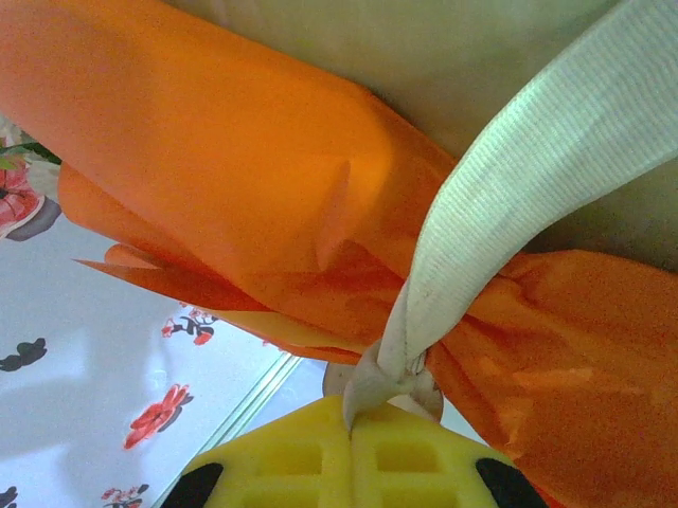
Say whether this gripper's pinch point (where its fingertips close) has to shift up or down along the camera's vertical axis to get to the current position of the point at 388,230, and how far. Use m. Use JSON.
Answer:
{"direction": "up", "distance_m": 0.042}

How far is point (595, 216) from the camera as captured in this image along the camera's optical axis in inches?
3.69

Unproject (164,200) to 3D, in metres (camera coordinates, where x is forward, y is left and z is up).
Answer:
(0.113, 0.049, 0.015)

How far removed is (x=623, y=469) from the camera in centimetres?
8.9

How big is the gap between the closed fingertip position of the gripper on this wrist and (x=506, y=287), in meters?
0.046

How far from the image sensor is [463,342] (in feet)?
0.324

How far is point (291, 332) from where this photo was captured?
0.115 m

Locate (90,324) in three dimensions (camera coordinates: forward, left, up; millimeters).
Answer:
(447, 275, -76)

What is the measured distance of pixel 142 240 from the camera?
13.1 cm

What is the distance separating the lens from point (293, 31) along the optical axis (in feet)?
0.379

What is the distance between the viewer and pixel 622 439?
0.088m

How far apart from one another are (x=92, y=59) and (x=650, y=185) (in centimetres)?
14.0

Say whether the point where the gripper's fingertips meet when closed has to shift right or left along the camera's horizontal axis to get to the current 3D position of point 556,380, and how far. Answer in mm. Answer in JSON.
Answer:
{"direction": "right", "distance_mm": 46}

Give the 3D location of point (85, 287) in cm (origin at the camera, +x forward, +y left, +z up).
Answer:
(41.9, 26.3, -3.3)

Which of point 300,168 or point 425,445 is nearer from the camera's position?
point 425,445

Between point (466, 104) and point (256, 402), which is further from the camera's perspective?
point (256, 402)

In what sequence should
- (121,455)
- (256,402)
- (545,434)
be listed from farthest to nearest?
(256,402) → (121,455) → (545,434)

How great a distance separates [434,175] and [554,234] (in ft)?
0.121

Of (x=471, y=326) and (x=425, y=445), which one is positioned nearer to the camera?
(x=425, y=445)

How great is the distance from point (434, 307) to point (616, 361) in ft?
0.132

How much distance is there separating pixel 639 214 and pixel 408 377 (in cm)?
6.0

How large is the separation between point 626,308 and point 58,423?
0.591 metres

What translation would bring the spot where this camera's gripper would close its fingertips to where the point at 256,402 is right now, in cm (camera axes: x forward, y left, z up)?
(72.7, 17.1, -25.9)

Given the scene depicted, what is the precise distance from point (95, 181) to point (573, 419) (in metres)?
0.143

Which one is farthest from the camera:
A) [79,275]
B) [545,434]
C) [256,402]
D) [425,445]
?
[256,402]

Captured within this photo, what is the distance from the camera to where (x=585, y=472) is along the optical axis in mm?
92

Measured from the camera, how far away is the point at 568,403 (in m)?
0.090
